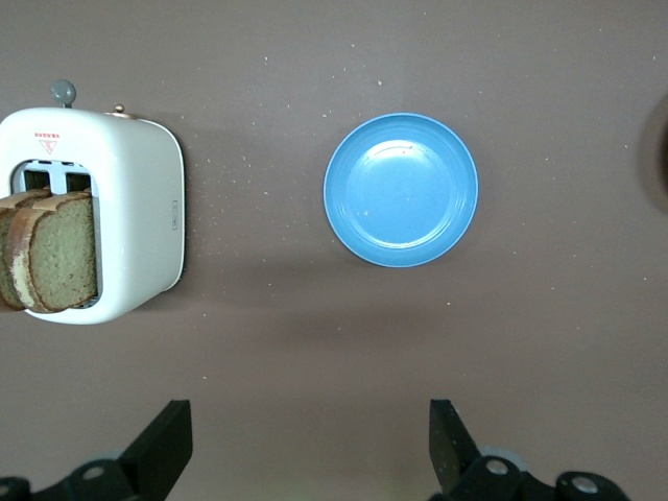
approach-axis distance from the fingertips to the toaster located at x=125, y=209: 25 centimetres
